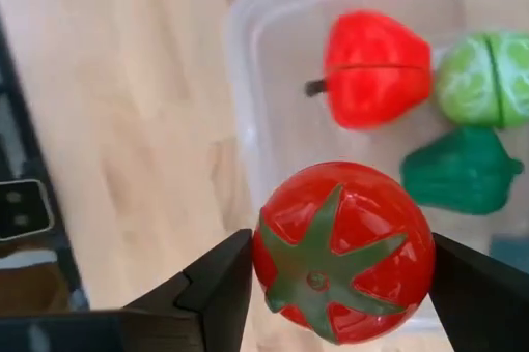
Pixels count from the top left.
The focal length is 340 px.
How wide do my fingers need to spread to hold the red tomato located at column 343, row 246?
4.9cm.
the red pepper located at column 376, row 82, width
5.6cm.
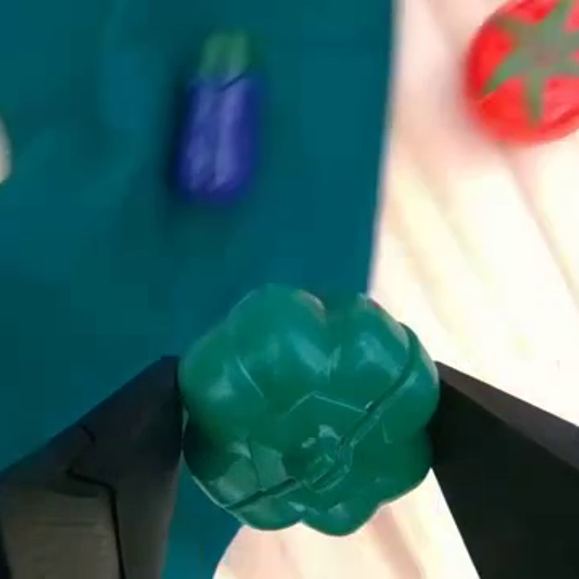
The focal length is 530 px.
How wide do my fingers need to spread to hold the green toy pepper located at column 309, row 375?
4.2cm.
the eggplant, width
3.2cm.
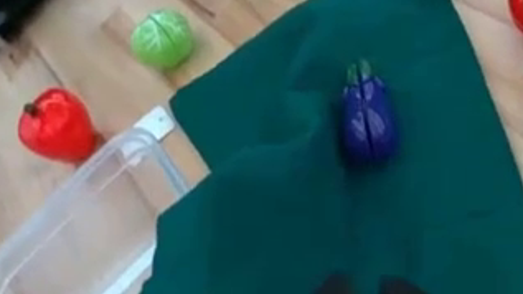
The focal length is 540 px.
How wide do my fingers need to spread to hold the purple eggplant?
3.1cm.
